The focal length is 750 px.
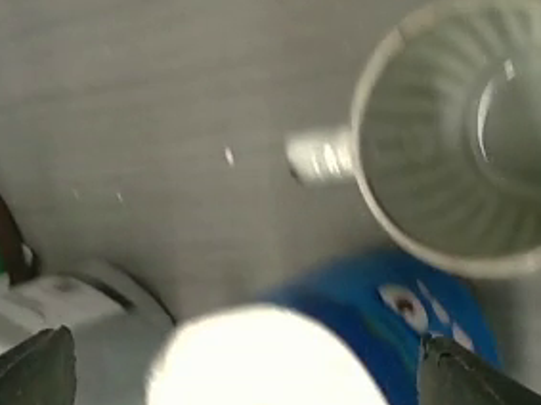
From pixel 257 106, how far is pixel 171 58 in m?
0.057

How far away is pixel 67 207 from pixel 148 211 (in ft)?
0.208

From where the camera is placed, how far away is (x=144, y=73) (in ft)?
1.298

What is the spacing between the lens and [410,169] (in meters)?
0.282

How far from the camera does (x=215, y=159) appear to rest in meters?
0.379

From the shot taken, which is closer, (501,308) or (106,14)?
(501,308)

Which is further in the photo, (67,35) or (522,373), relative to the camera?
(67,35)

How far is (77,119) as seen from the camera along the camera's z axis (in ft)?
1.403

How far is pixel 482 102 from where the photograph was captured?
0.297m

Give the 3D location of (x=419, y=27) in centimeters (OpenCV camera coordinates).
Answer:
(4.6, -5.4, 23.6)

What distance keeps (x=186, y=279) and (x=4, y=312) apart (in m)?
0.097

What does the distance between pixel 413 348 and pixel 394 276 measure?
0.139 feet

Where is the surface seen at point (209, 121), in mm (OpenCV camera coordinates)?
(-31, -40, 377)

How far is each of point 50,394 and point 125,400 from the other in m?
0.261

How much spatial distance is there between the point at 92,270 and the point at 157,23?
0.462 feet

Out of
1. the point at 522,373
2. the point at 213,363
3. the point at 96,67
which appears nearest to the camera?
the point at 213,363

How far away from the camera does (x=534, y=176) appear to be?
292mm

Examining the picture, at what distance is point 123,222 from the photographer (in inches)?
16.54

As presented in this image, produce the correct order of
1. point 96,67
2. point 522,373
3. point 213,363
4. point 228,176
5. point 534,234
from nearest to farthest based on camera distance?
1. point 213,363
2. point 534,234
3. point 522,373
4. point 228,176
5. point 96,67

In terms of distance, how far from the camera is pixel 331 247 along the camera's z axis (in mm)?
349

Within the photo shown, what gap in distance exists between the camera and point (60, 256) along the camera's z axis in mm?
453

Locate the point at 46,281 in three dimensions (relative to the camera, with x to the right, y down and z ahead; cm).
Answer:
(-12.0, 4.3, 39.6)

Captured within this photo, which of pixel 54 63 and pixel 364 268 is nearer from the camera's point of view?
pixel 364 268
